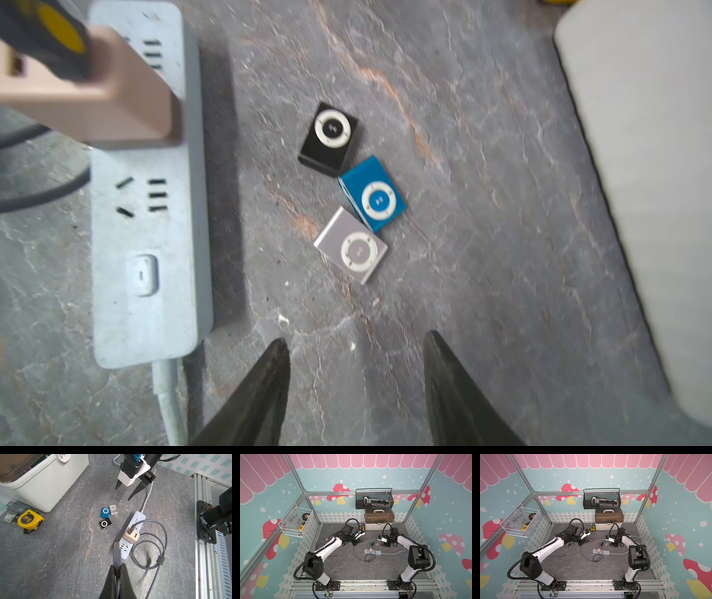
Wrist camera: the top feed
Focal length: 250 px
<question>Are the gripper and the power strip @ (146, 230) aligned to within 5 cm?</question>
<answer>Nope</answer>
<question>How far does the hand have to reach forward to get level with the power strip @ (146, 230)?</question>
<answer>Approximately 1.7 in.</answer>
